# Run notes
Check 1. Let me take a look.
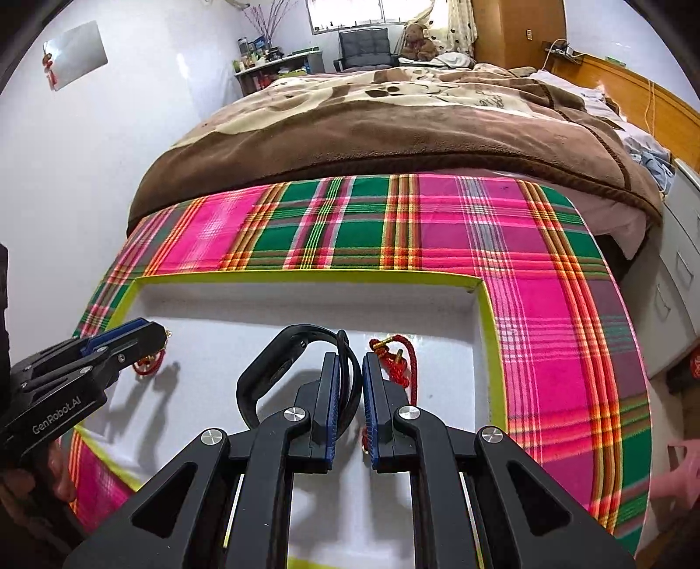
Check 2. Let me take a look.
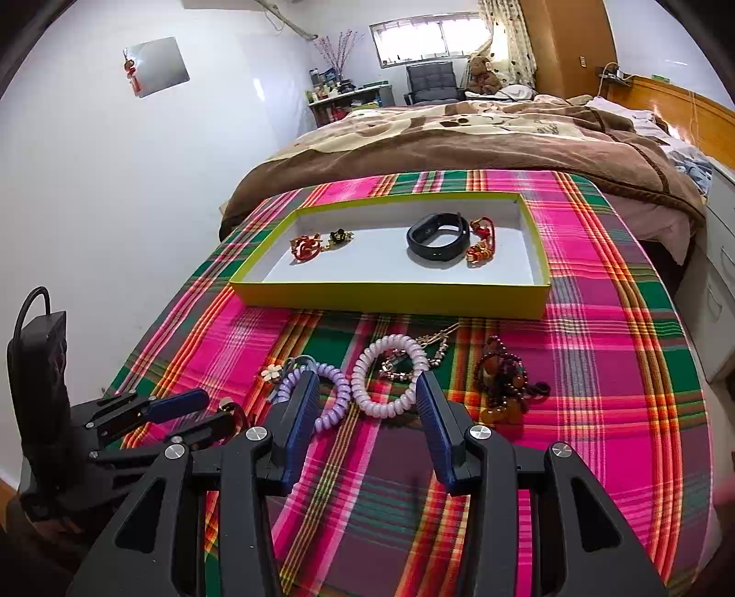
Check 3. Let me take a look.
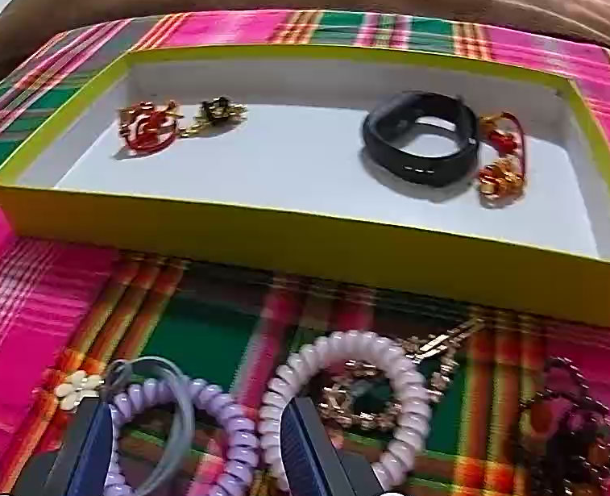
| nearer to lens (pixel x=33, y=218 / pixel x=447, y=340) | pixel x=447, y=340 |
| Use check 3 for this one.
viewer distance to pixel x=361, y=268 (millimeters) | 179 |
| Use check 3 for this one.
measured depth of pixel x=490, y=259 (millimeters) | 161 |
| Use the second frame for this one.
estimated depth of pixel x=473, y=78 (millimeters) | 1807 |
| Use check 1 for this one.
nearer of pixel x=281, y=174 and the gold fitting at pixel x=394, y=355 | gold fitting at pixel x=394, y=355 |
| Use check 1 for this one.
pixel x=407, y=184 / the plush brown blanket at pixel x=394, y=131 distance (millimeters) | 352 |
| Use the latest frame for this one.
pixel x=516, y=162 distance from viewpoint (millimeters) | 227 |
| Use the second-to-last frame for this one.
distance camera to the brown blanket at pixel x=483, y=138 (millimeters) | 712 |
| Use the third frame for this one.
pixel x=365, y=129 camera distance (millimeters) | 236 |
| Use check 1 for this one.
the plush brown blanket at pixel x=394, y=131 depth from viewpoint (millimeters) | 505 |
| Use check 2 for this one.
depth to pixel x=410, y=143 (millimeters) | 762 |
